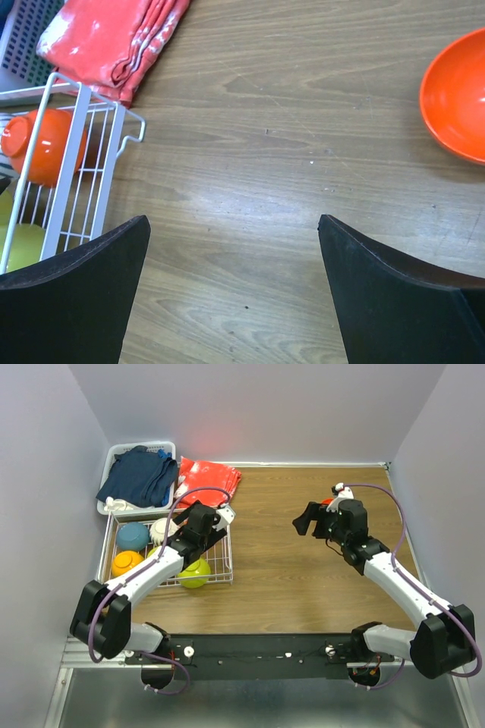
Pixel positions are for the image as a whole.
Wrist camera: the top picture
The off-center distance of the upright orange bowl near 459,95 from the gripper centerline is 19.3 cm right.
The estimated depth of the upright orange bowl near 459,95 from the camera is 25.5 cm.
